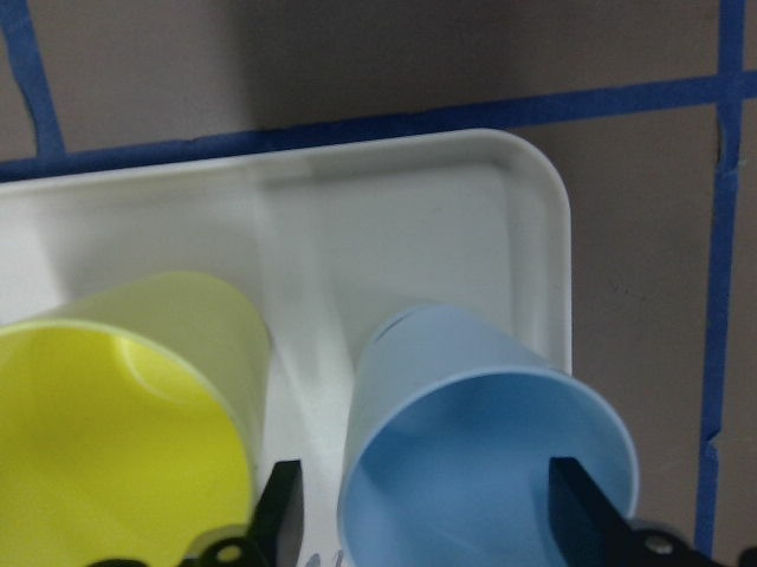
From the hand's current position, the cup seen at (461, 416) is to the right.
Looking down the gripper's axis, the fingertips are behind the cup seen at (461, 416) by 5.5 cm.
